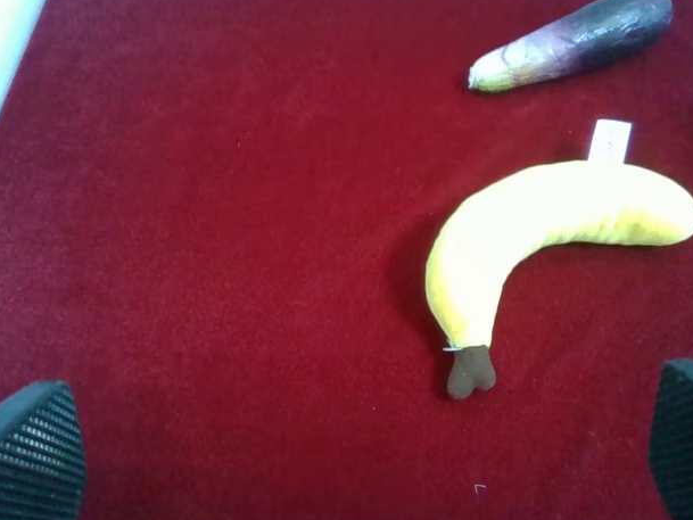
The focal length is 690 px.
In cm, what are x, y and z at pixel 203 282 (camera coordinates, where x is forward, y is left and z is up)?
(41.0, 8.5, -1.3)

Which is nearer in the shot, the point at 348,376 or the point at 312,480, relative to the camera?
the point at 312,480

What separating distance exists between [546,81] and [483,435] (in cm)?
26.6

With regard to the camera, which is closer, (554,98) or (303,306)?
(303,306)

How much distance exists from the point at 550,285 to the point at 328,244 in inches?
5.26

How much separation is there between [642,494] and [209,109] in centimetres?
35.5

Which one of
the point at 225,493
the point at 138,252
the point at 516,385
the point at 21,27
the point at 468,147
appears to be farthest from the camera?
the point at 21,27

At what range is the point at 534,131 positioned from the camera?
47.2cm

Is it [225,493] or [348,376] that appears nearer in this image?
[225,493]

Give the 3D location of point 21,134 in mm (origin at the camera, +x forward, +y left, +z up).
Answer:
(472, 219, 84)

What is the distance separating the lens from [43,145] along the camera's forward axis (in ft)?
1.533

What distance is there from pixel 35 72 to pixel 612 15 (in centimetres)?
40.7

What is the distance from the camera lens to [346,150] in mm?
465

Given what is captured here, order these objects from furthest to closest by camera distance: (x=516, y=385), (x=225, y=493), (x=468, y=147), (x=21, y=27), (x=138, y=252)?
1. (x=21, y=27)
2. (x=468, y=147)
3. (x=138, y=252)
4. (x=516, y=385)
5. (x=225, y=493)

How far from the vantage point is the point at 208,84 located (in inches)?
19.61

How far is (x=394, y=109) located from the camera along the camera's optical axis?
484mm

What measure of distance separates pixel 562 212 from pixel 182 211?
230mm

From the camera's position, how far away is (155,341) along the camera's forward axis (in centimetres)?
38.9

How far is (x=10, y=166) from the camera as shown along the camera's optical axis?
0.458 metres

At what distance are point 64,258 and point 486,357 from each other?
254 millimetres

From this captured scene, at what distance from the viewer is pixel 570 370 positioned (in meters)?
0.379

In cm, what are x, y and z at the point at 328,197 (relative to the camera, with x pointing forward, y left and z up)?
(44.4, 1.2, 4.0)

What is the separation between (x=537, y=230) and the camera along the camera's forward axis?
39.7 cm
